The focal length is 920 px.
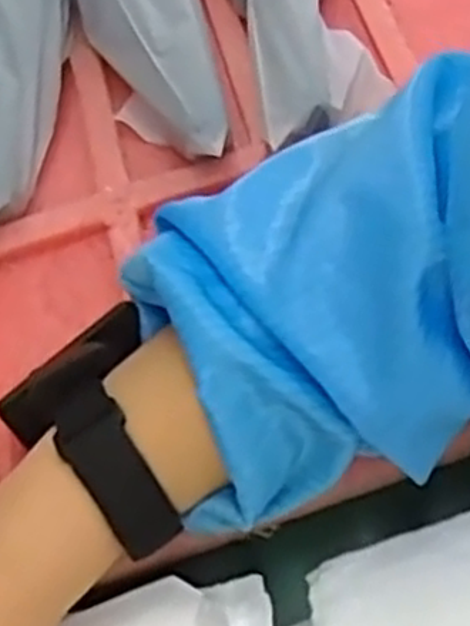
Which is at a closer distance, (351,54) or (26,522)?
(26,522)

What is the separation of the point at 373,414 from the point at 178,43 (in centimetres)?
22.1

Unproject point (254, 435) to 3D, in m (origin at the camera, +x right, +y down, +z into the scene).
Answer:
(0.007, 0.041, 0.336)

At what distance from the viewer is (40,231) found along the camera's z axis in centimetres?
46.5

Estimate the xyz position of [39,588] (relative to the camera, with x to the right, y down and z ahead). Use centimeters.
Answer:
(-6.6, 9.1, 34.1)

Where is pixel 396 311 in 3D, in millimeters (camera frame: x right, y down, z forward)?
(56, -1, 318)

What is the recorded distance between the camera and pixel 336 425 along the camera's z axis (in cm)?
33.5

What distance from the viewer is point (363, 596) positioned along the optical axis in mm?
368

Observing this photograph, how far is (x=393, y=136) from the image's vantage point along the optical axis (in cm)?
35.4

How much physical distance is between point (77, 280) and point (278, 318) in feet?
0.52

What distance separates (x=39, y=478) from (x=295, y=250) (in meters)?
0.12

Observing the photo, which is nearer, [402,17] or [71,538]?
[71,538]

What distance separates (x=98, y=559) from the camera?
1.136 feet

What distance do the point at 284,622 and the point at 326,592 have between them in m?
0.02

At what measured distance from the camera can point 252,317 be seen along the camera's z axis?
34.3 cm

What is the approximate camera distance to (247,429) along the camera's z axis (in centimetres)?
33.5

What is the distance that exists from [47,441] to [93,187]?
0.16 m

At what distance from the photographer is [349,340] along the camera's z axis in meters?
0.32

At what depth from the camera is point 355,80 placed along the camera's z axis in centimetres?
45.4

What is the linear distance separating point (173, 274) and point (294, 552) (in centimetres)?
13.3
